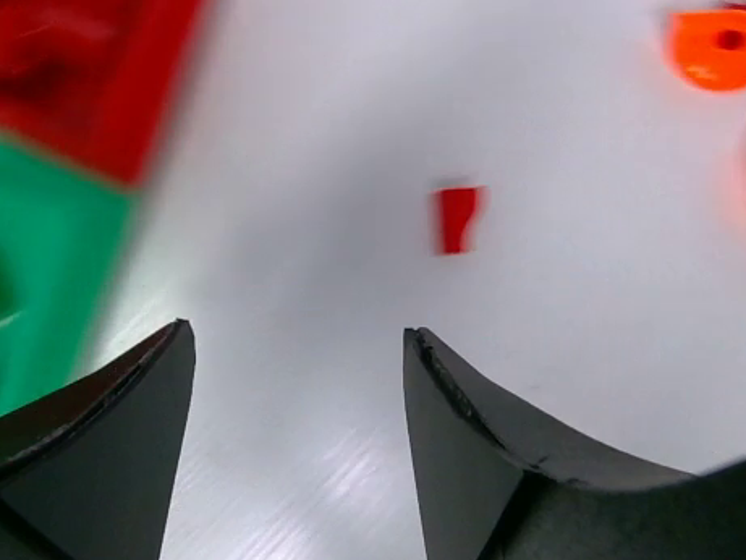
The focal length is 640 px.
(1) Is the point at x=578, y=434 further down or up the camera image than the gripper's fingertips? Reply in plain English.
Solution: In the camera image, the point at x=578, y=434 appears further down.
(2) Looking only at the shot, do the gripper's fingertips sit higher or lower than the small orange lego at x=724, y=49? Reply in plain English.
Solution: In the shot, the gripper's fingertips appear lower than the small orange lego at x=724, y=49.
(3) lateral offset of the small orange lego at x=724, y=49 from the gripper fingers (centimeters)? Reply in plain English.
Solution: The lateral move that lines the hand up with the small orange lego at x=724, y=49 is 21.1 centimetres right.
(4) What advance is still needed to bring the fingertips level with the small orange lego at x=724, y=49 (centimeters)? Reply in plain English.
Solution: Only counting the approach direction, the small orange lego at x=724, y=49 is forward of the fingertip plane by 21.3 centimetres.
